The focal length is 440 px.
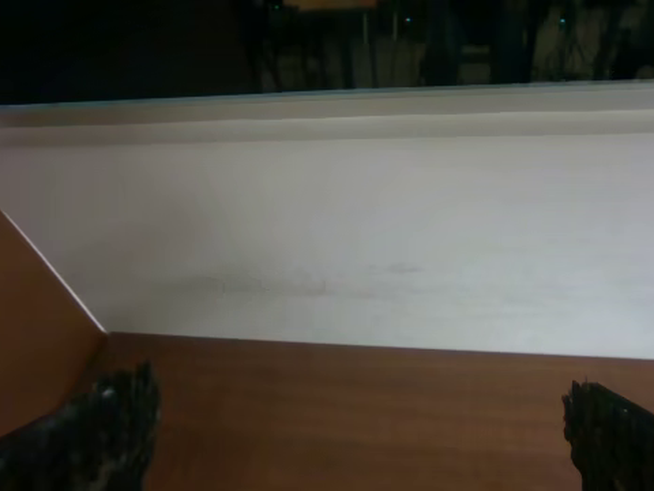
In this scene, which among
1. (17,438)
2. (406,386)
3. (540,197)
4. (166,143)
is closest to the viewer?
(17,438)

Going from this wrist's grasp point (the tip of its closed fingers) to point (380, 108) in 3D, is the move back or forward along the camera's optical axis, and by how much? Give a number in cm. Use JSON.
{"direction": "forward", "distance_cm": 36.5}

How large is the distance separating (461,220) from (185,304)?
1.462ft

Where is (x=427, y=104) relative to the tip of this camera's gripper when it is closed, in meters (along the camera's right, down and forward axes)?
(0.095, -0.180, 0.355)

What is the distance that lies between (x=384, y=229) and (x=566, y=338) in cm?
31.5

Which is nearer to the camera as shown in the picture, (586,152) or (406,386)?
(586,152)

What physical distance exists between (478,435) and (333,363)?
0.235 m

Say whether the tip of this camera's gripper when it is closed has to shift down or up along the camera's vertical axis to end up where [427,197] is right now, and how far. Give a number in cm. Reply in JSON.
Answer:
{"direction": "up", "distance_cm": 8.8}

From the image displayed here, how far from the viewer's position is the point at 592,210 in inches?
17.91

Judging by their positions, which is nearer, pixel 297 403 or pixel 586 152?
pixel 586 152

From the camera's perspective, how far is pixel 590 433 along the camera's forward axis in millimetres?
88

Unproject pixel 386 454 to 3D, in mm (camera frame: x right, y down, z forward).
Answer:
(77, 270, 564)

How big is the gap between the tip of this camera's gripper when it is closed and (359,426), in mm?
550

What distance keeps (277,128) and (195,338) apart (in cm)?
43.3

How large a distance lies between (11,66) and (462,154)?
581 mm

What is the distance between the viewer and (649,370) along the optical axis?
58.3 centimetres

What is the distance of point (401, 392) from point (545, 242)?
0.292 meters

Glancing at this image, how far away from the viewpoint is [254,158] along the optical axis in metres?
0.505

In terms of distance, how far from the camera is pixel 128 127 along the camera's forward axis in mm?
522

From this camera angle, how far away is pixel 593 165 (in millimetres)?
422

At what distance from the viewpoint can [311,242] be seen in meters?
0.571

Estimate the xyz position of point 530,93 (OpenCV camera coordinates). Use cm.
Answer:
(20.8, -15.6, 43.4)

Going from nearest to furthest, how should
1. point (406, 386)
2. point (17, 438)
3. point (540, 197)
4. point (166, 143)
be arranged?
point (17, 438), point (540, 197), point (166, 143), point (406, 386)

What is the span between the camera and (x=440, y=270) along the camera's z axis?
558mm

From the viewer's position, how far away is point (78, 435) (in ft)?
0.262

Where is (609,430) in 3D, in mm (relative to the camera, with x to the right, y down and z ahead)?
(55, 36, 80)
